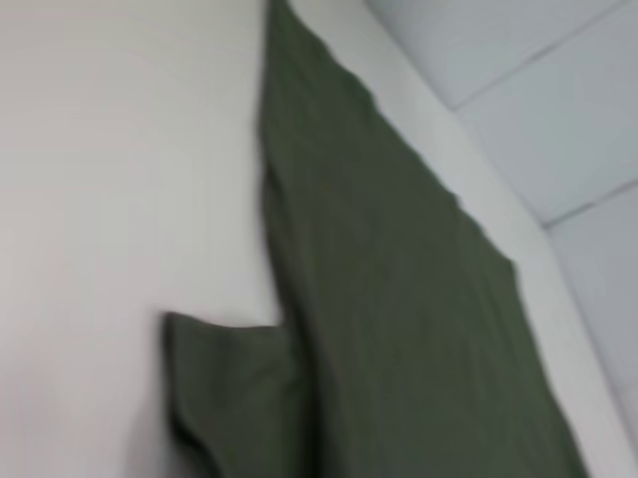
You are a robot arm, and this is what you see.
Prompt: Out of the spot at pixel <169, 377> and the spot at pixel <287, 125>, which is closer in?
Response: The spot at pixel <169, 377>.

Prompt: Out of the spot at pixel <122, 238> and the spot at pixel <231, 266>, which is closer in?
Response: The spot at pixel <122, 238>.

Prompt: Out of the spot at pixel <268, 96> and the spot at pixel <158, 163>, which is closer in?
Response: The spot at pixel <158, 163>.

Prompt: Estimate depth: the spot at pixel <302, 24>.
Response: 63.3cm.

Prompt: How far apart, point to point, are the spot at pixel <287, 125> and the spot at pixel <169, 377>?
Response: 27.8cm.

